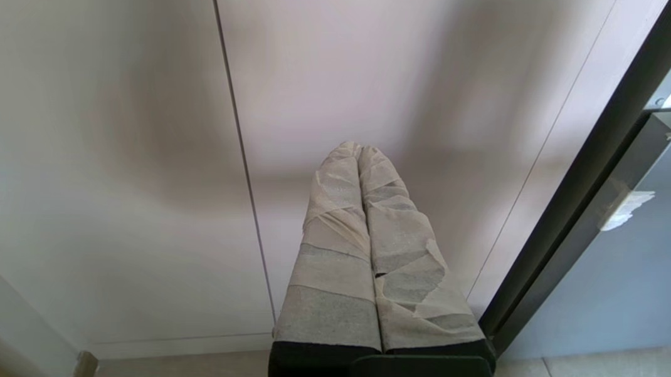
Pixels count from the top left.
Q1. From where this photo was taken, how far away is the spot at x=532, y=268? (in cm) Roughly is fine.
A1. Its depth is about 87 centimeters.

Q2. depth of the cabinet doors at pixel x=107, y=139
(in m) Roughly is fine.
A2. Maybe 0.53 meters.

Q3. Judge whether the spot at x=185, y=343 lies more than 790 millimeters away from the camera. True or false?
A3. true

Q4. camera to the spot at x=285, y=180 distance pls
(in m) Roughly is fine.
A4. Looks like 0.63 meters.

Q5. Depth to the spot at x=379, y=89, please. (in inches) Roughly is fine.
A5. Maybe 21 inches.

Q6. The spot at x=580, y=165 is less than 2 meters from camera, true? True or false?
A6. true

